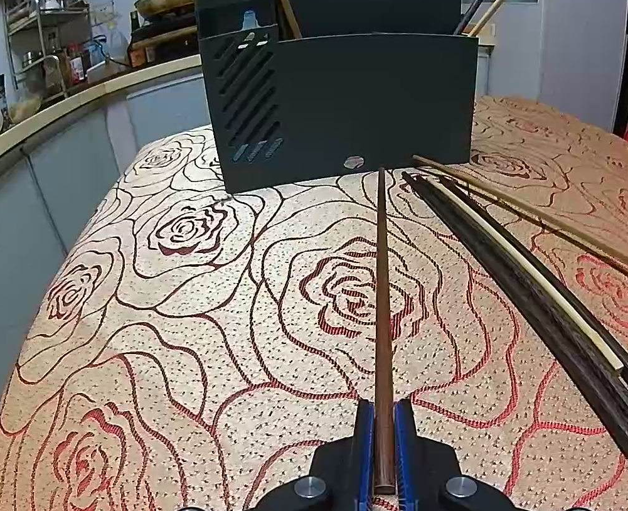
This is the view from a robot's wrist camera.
### Can you tell how far the spot at pixel <454, 52> is from the camera in cm? Round it. Write numbers in words.
twenty-six centimetres

### Pick the nearer of the spot at pixel <266, 169> and the spot at pixel <530, 501>.
the spot at pixel <530, 501>

### Quick one: depth of the spot at pixel <144, 174> in cm? Round it. Write numbers in words.
forty-one centimetres

### I'd like the distance from the camera to the spot at pixel <69, 388>. Answer in cm. Round it. Write numbers in words.
sixteen centimetres

### Range to the spot at pixel <338, 312> in cm? Round it. Write numbers in words.
seventeen centimetres

### Please give distance of the spot at pixel <266, 169> from the spot at pixel <435, 253>. Answer in cm. Round it. Write numbers in words.
sixteen centimetres

### how far between the spot at pixel <144, 174> and the spot at pixel <454, 52>
Answer in cm. Round it. Write numbers in words.
thirty-four centimetres

